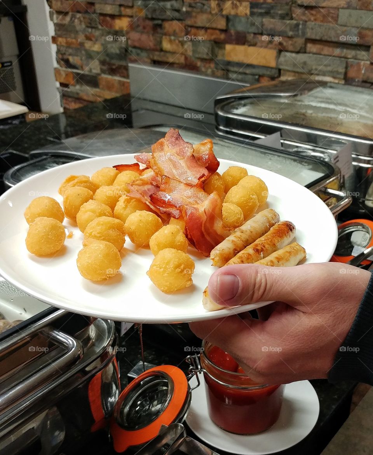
Does the glass jar appear deeper in the image than the spot at pixel <6, 272>?
(A) Yes
(B) No
Answer:
A
Which of the metal wire clasp and the spot at pixel <198, 292> is at the front, depth-wise?
(A) the metal wire clasp
(B) the spot at pixel <198, 292>
Answer:
B
the depth at the spot at pixel <315, 224>?
(A) 0.79 m
(B) 0.55 m
Answer:
A
